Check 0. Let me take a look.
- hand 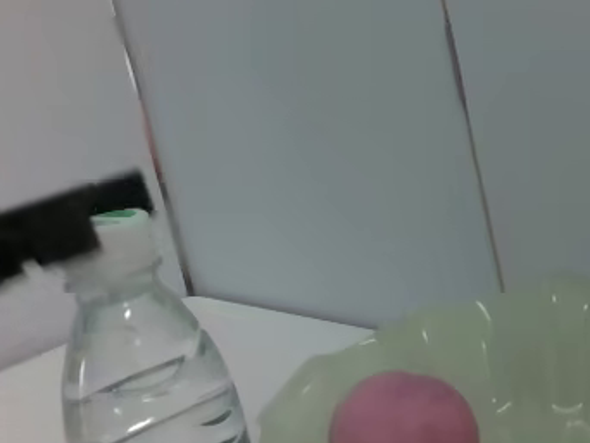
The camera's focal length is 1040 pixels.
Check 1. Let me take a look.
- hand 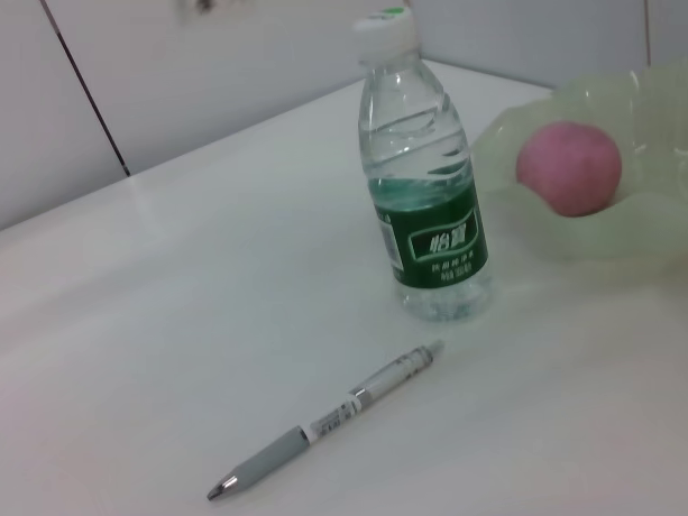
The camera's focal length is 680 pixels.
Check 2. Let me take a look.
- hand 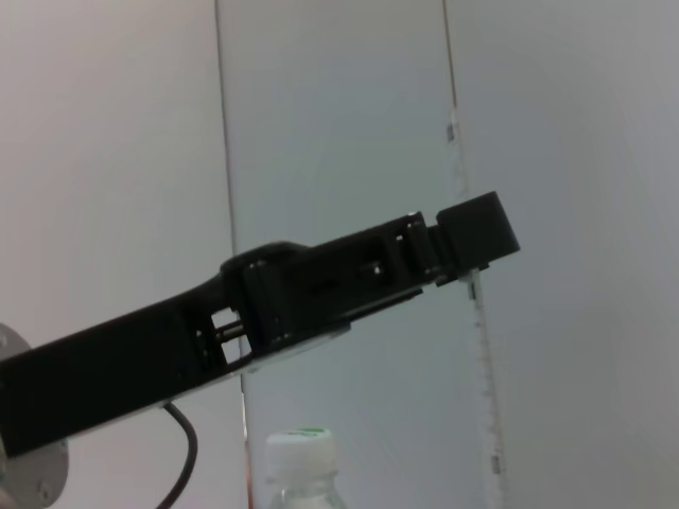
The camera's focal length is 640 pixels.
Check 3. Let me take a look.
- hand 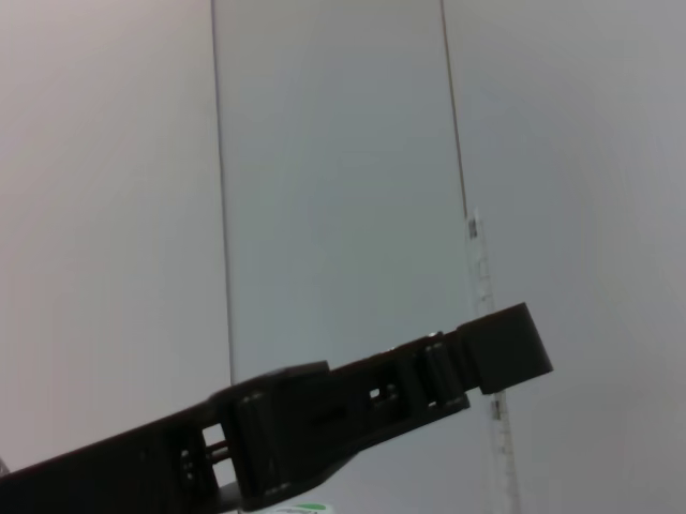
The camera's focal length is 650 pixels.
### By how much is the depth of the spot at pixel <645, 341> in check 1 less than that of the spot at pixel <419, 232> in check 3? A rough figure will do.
24 cm

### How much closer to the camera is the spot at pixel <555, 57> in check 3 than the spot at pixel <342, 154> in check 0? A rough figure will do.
21 cm

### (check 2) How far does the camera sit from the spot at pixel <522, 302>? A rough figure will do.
52 cm

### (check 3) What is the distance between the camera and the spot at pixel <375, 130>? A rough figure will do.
65 cm

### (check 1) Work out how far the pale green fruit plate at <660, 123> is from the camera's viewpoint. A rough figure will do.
50 cm

